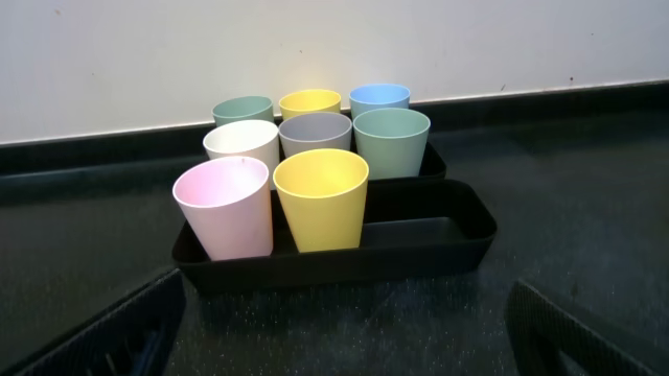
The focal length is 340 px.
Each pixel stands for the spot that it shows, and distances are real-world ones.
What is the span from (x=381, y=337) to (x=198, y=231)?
0.160m

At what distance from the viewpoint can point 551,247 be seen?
0.298m

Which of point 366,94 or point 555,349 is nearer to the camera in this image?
point 555,349

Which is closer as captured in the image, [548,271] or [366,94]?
[548,271]

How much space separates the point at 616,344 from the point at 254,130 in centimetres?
33.8

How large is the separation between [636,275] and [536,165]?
0.172m

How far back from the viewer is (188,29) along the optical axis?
417 millimetres

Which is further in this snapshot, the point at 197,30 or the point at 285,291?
the point at 197,30

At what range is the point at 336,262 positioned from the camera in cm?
26.4

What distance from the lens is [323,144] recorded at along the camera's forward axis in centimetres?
32.7

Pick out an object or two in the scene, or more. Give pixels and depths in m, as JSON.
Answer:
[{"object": "pink cup", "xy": [225, 210], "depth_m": 0.250}, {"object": "yellow cup", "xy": [321, 198], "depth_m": 0.242}]

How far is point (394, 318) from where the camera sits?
0.829ft

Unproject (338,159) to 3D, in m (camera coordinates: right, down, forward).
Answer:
(0.010, -0.026, 0.302)

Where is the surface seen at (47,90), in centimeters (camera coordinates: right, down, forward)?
(-37.0, -13.1, 44.4)

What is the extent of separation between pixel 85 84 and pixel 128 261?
0.272 metres

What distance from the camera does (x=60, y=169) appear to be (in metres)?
0.488

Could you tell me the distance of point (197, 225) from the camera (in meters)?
0.261

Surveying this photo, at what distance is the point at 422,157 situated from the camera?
0.365 meters
